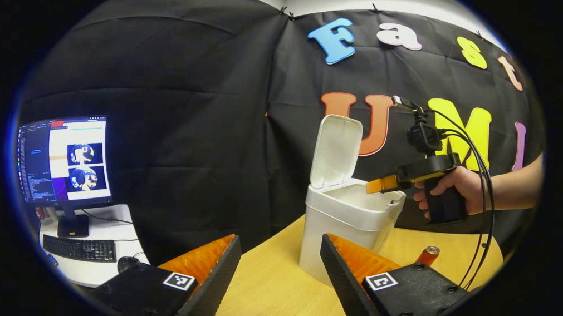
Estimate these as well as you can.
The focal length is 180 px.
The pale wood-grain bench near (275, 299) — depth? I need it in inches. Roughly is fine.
approx. 11 inches

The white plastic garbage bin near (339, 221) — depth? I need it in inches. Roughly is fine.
approx. 12 inches

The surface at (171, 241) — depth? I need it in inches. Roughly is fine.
approx. 25 inches

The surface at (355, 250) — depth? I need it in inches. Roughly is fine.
approx. 4 inches

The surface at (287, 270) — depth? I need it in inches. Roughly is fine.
approx. 16 inches

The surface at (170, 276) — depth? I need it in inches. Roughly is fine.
approx. 2 inches

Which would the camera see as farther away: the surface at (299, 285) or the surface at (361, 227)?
the surface at (299, 285)

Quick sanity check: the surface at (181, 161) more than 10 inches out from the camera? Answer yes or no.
yes

